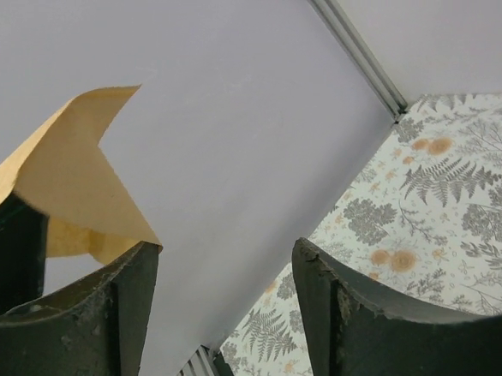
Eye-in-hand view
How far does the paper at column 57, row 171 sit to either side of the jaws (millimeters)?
72 to the left
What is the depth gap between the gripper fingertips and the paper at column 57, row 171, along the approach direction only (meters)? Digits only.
0.023
